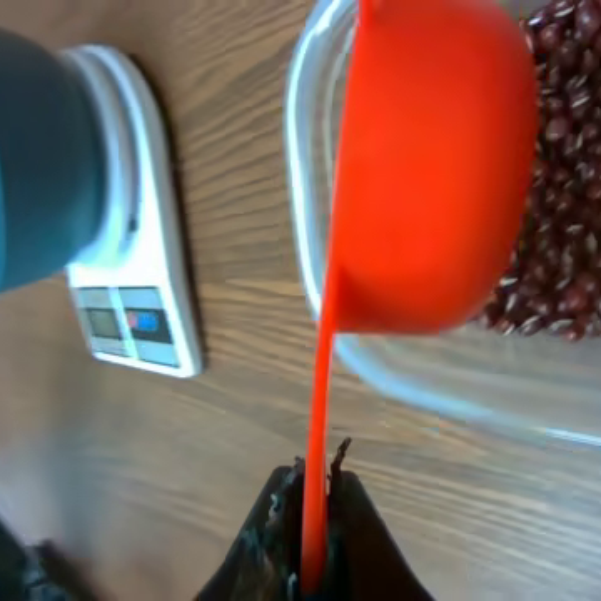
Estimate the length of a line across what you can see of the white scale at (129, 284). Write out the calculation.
True span ≈ 21.4 cm
Edge pixels: (89, 45), (143, 369)
Span in the image = √((143 − 89)² + (369 − 45)²) = 328 px
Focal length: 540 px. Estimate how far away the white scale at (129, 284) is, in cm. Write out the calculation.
Distance from the camera = focal length × true span ÷ span in the image = 540 × 21.4 ÷ 328 = 35.2 cm
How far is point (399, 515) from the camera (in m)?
0.254
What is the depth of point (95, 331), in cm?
42.7
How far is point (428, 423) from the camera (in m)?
0.234
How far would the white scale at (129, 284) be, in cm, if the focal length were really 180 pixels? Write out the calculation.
Distance from the camera = focal length × true span ÷ span in the image = 180 × 21.4 ÷ 328 = 11.7 cm
